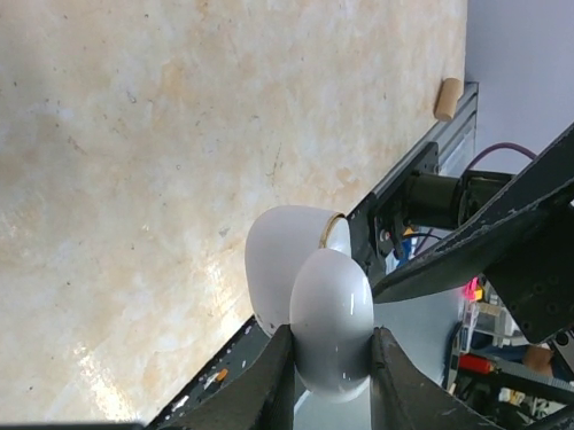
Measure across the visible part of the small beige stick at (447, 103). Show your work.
Real size ≈ 6.2 cm
Edges: (442, 121), (455, 78)
Size in pixels = sqrt((455 - 442)^2 + (121 - 78)^2) = 45 px
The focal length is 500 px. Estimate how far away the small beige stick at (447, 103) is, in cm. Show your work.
Depth = focal length * real size / size in pixels = 500 * 6.2 / 45 = 68.9 cm
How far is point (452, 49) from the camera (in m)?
0.66
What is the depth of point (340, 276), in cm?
12.7
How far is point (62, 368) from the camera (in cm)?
24.2
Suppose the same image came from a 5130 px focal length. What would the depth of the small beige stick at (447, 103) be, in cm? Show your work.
Depth = focal length * real size / size in pixels = 5130 * 6.2 / 45 = 706.8 cm
